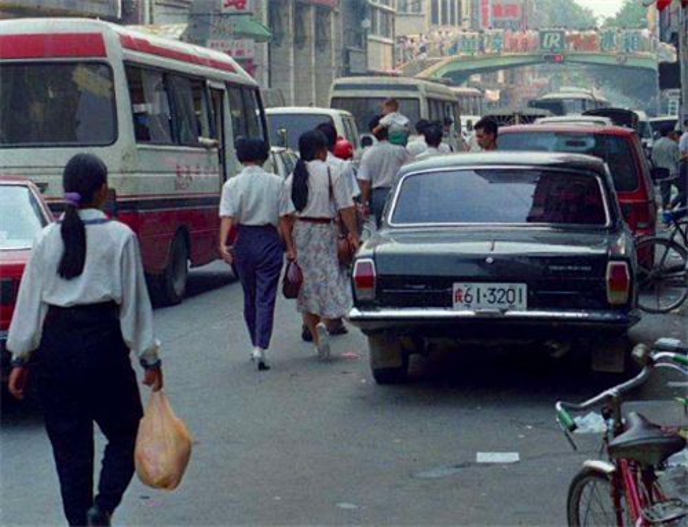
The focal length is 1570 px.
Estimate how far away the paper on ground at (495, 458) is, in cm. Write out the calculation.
Edge pixels: (475, 457), (520, 457)
Physical size ≈ 23.5 cm
Apparent size = 520 − 475 = 45 px
Depth = focal length × physical size / apparent size = 1570 × 23.5 / 45 = 819.9 cm
